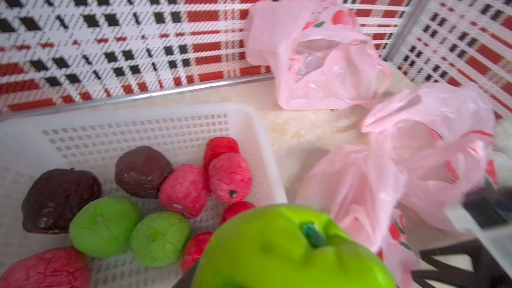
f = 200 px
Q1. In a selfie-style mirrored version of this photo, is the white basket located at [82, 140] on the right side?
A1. yes

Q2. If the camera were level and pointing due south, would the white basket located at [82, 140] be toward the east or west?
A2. east

